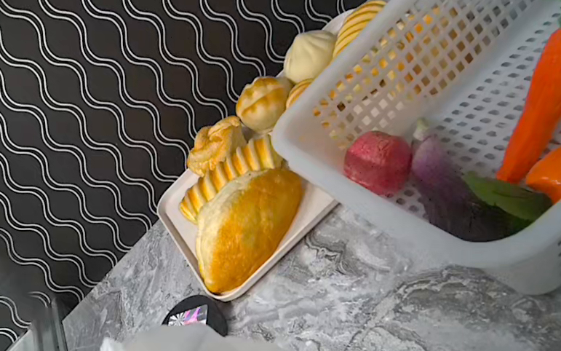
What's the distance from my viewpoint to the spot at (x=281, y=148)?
46.2 cm.
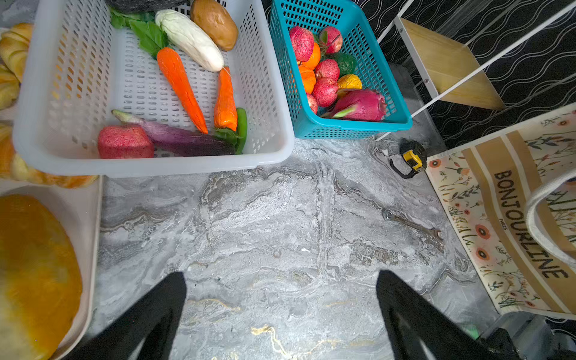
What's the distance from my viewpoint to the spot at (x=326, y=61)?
46.3 cm.
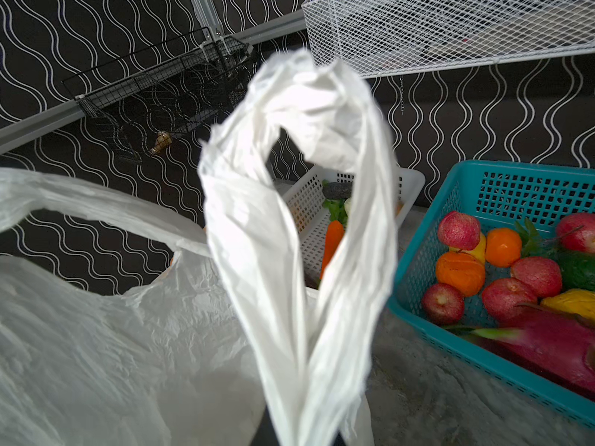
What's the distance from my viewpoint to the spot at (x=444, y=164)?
51.4 cm.
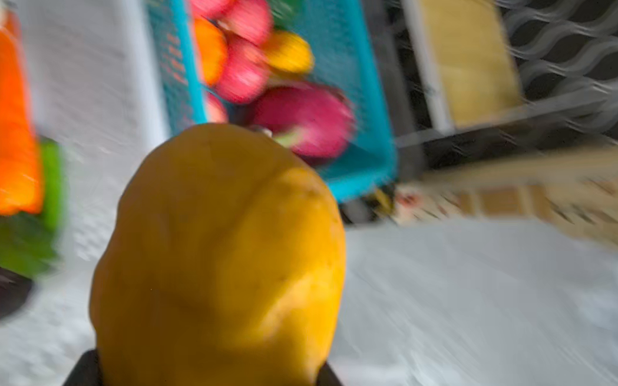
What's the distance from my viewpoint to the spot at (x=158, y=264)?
7.6 cm.
